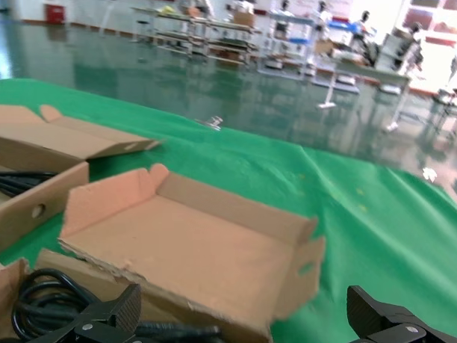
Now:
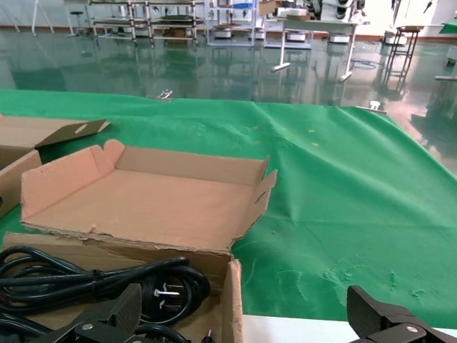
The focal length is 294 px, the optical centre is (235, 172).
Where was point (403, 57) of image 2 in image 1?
[455, 119]
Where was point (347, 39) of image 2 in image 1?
[398, 91]
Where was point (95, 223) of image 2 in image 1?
[129, 259]
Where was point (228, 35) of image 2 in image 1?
[279, 66]
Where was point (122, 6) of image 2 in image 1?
[184, 23]
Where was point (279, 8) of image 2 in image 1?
[335, 50]
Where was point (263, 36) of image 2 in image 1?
[313, 72]
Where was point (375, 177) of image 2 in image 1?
[428, 263]
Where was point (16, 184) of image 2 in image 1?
[61, 194]
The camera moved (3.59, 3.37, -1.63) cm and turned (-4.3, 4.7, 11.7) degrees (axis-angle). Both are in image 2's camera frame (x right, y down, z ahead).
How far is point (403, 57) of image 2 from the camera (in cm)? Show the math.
In image 1: (455, 119)
Lens distortion: small
Corrected for the turn = (455, 119) rotated by (4.3, -4.7, -11.7) degrees = (407, 59)
Shift in x = 407 − 403 = 4 px, too small to triangulate
Depth ≈ 389.8 cm
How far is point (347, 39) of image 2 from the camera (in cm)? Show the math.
In image 1: (398, 91)
Lens distortion: small
Corrected for the turn = (398, 91) rotated by (4.3, -4.7, -11.7) degrees = (350, 42)
Shift in x = 350 − 347 = 3 px, too small to triangulate
Depth ≈ 424.0 cm
